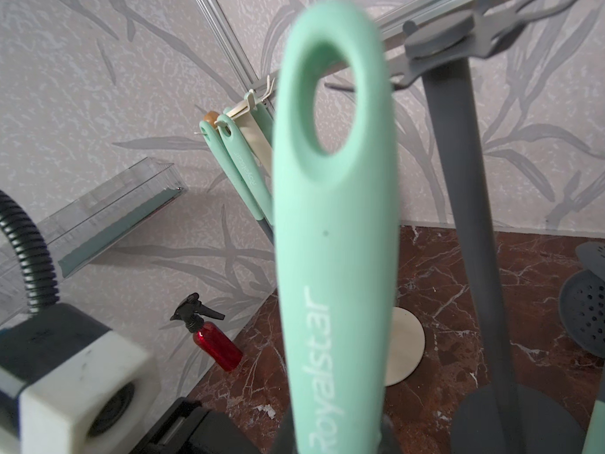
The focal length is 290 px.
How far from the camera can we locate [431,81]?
0.123 m

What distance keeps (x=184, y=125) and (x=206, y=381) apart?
0.529 m

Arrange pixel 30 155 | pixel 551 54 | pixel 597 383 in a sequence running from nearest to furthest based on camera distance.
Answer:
pixel 597 383 < pixel 551 54 < pixel 30 155

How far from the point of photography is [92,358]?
3.96 inches

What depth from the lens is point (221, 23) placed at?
71.7 centimetres

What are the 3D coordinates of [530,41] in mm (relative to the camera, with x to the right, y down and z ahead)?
(310, -235, 377)

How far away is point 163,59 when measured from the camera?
67.1 cm

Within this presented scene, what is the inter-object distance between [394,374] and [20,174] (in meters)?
0.688

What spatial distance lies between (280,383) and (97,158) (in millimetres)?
528

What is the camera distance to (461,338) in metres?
0.429

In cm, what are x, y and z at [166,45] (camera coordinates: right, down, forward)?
(-28.5, -36.0, 67.5)

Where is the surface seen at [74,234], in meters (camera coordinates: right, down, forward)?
(-0.409, 0.014, 0.582)

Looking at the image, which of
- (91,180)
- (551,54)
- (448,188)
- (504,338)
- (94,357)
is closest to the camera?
(94,357)

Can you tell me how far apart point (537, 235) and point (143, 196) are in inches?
29.29

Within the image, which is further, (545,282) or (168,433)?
(545,282)

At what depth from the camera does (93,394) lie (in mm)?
93

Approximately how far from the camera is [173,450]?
148 mm

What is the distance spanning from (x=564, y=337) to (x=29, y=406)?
511 millimetres

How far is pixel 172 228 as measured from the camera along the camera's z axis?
70.0cm

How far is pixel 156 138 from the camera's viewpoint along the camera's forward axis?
2.199ft

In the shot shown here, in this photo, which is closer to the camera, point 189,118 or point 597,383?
point 597,383

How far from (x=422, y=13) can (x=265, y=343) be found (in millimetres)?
619

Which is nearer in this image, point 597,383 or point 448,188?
point 448,188
